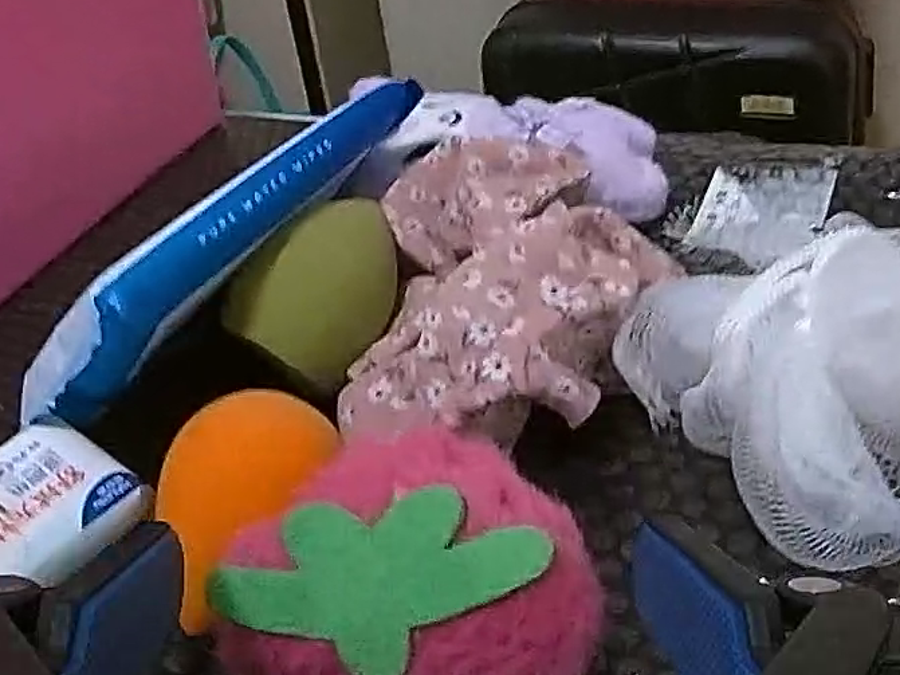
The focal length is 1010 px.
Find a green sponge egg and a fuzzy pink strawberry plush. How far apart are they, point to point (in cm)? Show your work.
Green sponge egg: pixel (310, 295), depth ≈ 24.2 cm
Fuzzy pink strawberry plush: pixel (421, 587), depth ≈ 15.6 cm
Offset across the image ≈ 5.4 cm
Depth offset = 24.2 - 15.6 = 8.6 cm
Total distance = √(offset across the image² + depth offset²) = √(5.4² + 8.6²) = 10.2 cm
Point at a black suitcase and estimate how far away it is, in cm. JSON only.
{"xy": [765, 59], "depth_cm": 81.0}
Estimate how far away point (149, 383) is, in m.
0.27
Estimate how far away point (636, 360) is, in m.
0.21
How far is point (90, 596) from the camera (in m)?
0.11
